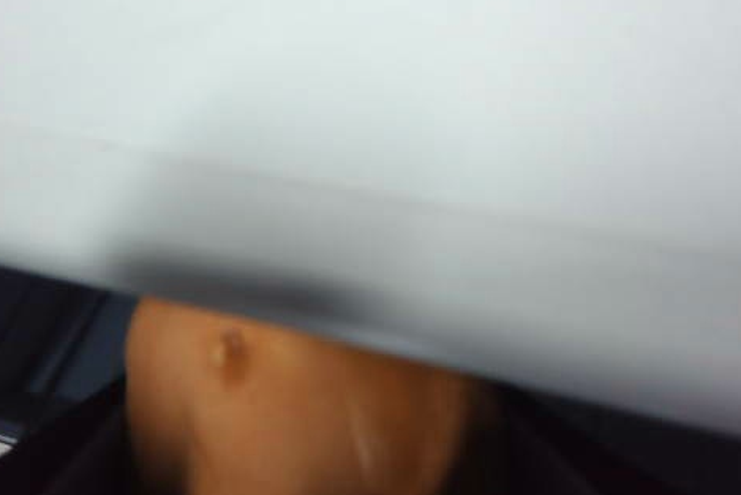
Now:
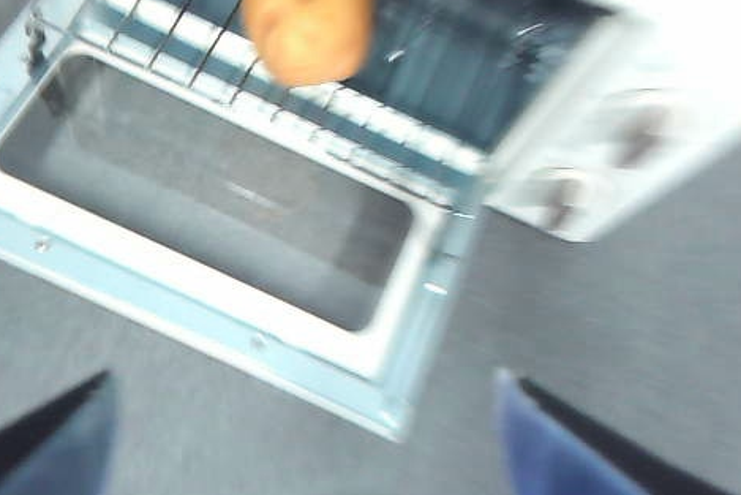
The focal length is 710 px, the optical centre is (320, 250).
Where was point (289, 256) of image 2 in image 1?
out of view
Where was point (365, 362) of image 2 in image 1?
out of view
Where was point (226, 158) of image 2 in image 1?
out of view
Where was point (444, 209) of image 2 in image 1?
out of view
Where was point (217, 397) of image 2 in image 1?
out of view
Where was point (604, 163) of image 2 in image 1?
out of view
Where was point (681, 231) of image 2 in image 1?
out of view
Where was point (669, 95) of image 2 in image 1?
out of view
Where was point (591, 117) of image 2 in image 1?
out of view
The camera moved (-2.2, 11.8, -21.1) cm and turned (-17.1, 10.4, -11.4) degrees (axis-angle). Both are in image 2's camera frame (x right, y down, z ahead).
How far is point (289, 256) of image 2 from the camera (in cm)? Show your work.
Same point in image 1: out of view, so can't triangulate
Depth: about 43.3 cm
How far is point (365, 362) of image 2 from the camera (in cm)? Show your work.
Same point in image 1: out of view, so can't triangulate
Depth: about 38.2 cm
